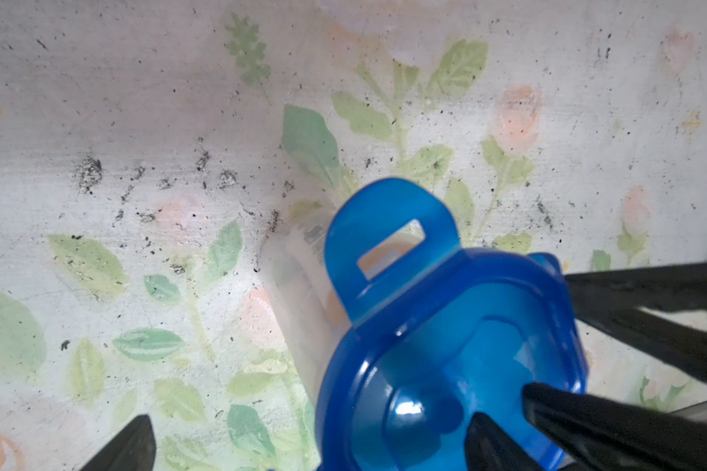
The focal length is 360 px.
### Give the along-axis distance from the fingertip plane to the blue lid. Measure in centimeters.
1.9 centimetres

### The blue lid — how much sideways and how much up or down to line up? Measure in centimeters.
right: 4.2 centimetres / up: 2.1 centimetres

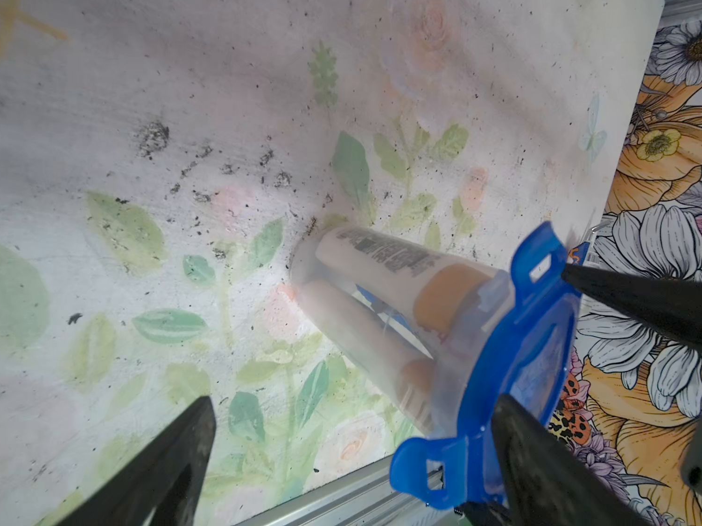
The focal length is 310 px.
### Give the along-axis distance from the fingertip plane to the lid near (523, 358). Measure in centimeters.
2.7 centimetres

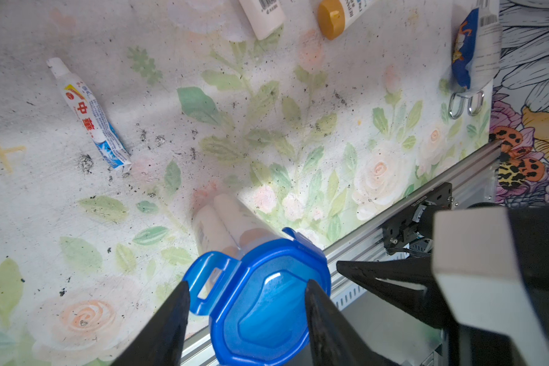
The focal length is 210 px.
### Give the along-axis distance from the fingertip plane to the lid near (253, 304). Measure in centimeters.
1.8 centimetres

